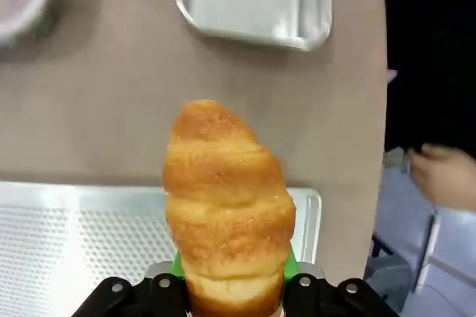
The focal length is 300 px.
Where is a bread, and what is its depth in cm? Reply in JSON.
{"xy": [230, 208], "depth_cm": 9.9}
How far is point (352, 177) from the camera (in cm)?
31.1
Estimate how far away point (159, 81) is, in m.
0.26
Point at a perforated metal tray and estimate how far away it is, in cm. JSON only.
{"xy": [47, 241], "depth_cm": 25.2}
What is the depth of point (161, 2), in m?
0.25
